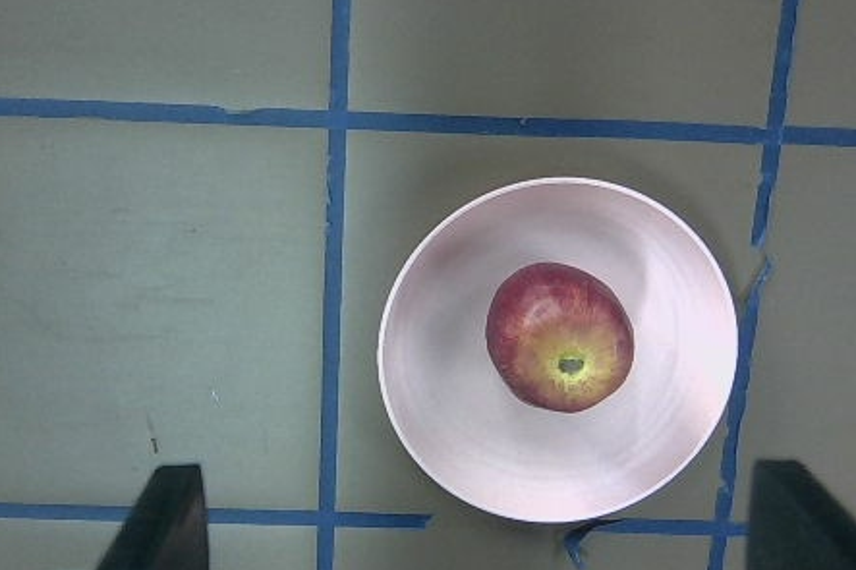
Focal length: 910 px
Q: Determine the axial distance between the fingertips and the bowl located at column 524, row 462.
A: approximately 34.0 centimeters
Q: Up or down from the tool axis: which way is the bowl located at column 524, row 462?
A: down
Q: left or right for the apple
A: right
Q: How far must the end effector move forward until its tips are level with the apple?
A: approximately 27.3 centimeters
